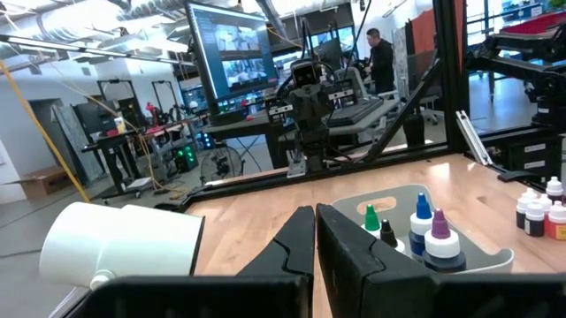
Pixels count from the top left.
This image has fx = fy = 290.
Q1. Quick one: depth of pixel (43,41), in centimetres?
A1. 388.3 cm.

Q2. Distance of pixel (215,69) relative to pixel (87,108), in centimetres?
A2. 328.0 cm.

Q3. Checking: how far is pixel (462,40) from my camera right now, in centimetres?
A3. 66.3 cm.

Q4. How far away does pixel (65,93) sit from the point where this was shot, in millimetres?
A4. 4312 mm.

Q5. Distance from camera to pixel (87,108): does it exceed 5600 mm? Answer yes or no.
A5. No.

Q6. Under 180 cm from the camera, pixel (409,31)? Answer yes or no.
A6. No.

